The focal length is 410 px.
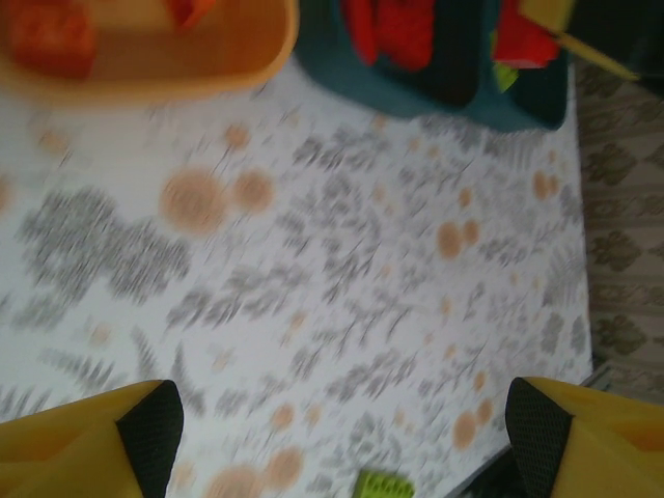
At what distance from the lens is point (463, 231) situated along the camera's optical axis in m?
0.43

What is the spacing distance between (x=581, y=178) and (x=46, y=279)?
0.75 metres

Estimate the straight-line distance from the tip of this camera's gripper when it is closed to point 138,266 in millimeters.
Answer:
182

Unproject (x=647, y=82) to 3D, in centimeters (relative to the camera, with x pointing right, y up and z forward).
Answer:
(15.5, 8.3, 19.8)

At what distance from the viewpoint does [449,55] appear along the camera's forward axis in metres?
0.36

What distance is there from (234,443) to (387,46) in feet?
1.09

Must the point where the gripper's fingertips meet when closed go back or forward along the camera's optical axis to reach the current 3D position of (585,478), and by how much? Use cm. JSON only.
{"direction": "back", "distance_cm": 2.8}

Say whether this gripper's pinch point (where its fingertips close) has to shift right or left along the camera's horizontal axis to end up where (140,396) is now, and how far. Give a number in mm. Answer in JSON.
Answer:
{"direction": "left", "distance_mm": 41}

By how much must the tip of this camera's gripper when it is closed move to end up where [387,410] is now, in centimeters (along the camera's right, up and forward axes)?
(4.4, -10.8, 26.2)

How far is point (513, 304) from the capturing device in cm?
49.1

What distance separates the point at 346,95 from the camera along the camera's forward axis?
0.31 meters

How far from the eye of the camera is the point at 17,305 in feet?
0.65

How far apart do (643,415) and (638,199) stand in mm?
701

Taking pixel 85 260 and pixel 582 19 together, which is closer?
pixel 582 19

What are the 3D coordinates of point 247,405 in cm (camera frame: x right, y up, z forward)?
(-6.0, -10.5, 27.3)

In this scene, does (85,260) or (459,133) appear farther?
(459,133)

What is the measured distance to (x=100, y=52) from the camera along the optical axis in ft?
0.71

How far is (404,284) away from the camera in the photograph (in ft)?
1.22

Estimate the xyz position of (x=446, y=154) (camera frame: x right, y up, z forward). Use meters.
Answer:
(0.113, 0.098, 0.412)

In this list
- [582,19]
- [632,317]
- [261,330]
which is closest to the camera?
[582,19]

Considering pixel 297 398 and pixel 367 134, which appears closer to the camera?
pixel 297 398

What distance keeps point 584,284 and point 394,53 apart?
1.606ft

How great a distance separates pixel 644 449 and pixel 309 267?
249 millimetres

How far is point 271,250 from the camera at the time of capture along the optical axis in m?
0.29

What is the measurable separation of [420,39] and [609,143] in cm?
46.6

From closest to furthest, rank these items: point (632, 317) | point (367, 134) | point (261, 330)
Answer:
point (261, 330), point (367, 134), point (632, 317)

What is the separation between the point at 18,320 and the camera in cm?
19.7
